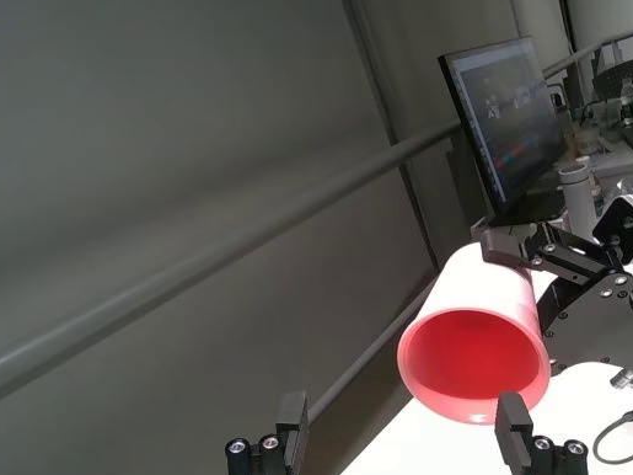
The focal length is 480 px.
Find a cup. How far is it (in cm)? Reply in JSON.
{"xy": [472, 346], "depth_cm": 26.6}
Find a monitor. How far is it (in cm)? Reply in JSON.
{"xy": [497, 84], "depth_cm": 118.1}
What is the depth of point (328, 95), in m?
1.27
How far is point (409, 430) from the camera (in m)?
0.56
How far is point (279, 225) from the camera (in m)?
0.81
